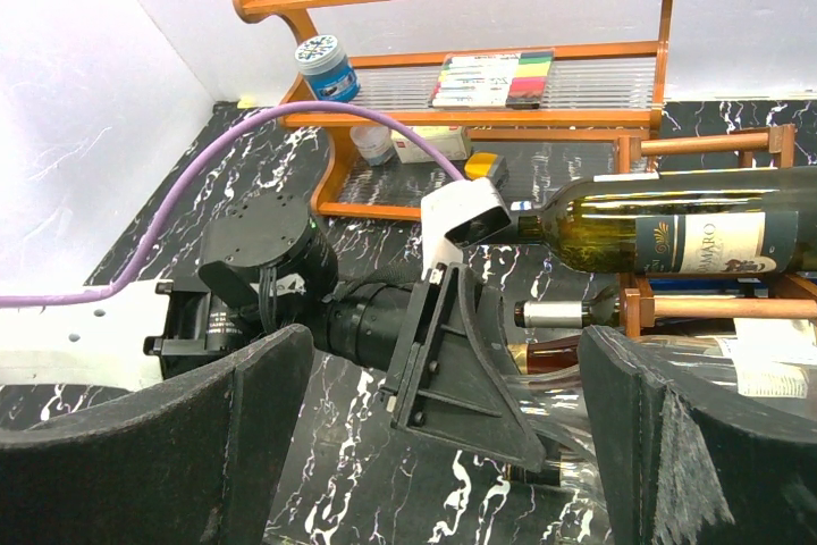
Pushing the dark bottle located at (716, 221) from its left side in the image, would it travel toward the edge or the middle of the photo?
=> the edge
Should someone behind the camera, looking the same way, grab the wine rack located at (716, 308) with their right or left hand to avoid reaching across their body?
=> right
